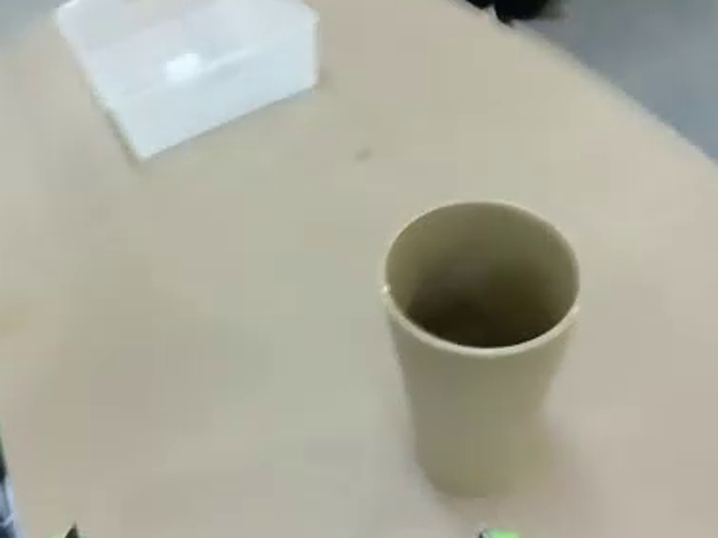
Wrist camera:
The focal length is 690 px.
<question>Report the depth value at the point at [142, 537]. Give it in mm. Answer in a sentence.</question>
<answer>The depth of the point at [142, 537] is 382 mm.</answer>
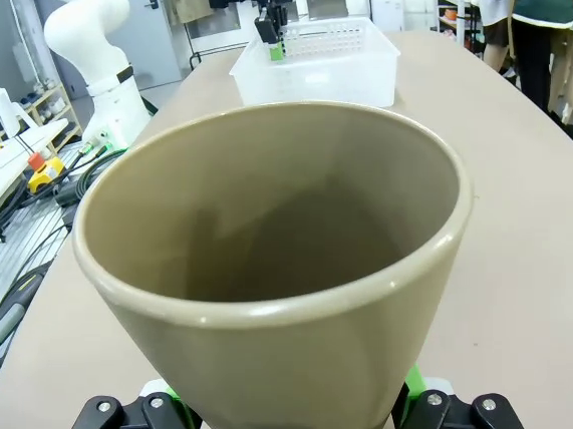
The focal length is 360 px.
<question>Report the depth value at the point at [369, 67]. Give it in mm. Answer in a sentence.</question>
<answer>The depth of the point at [369, 67] is 410 mm.</answer>
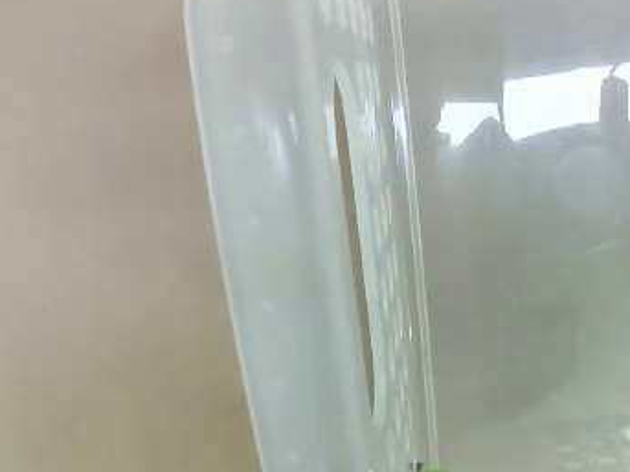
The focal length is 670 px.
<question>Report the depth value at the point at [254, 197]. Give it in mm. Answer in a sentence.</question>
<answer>The depth of the point at [254, 197] is 74 mm.</answer>
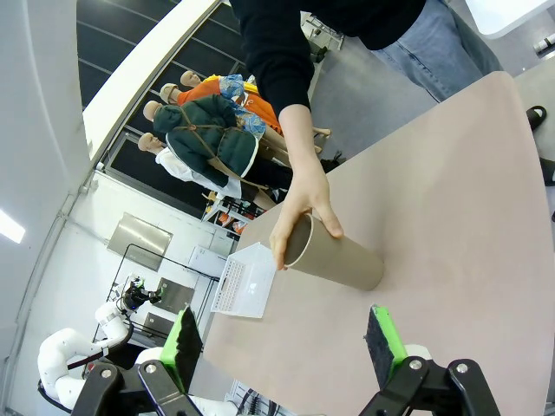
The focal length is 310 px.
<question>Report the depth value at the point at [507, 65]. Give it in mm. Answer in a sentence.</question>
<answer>The depth of the point at [507, 65] is 1232 mm.</answer>
